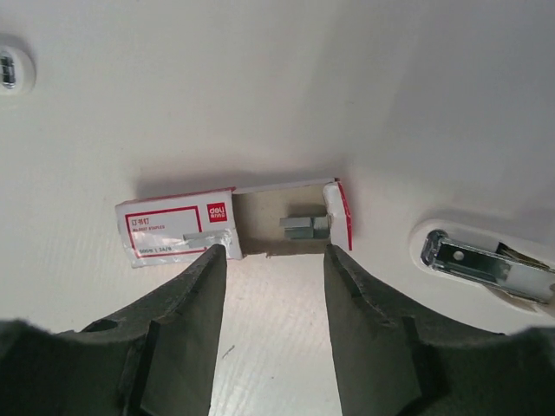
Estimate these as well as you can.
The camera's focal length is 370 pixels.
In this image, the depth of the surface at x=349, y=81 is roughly 7.1 inches.
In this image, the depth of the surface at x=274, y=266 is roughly 8.3 inches.
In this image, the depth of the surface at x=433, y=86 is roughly 6.8 inches.
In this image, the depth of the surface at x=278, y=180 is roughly 7.8 inches.
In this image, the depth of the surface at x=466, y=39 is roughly 6.5 inches.
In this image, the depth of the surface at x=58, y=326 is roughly 10.2 inches.
